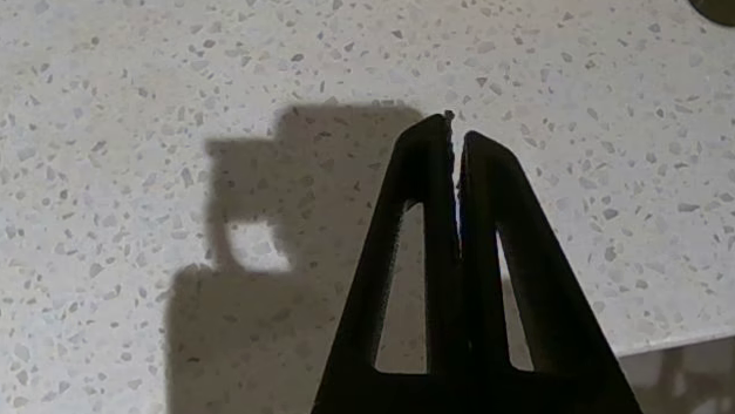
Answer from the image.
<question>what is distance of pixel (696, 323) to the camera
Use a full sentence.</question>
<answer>Along the camera's viewing axis, pixel (696, 323) is 25.1 centimeters out.</answer>
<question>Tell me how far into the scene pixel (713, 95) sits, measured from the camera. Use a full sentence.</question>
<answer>In this image, the depth of pixel (713, 95) is roughly 26.9 centimeters.</answer>
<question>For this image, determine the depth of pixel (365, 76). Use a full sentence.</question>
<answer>The z-distance from the camera to pixel (365, 76) is 26.7 centimeters.</answer>
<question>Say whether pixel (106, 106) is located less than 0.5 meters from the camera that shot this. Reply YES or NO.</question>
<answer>YES</answer>
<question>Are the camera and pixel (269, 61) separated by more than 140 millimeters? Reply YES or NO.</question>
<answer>YES</answer>
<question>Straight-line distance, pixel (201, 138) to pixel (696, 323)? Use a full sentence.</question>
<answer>The 3D distance between pixel (201, 138) and pixel (696, 323) comes to 17.6 centimeters.</answer>
